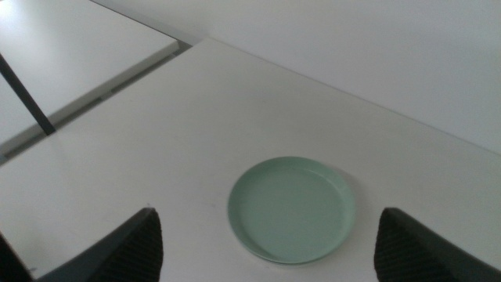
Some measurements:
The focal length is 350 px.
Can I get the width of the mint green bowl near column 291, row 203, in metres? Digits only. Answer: 0.187
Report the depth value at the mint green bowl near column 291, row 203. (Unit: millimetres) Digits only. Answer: 544
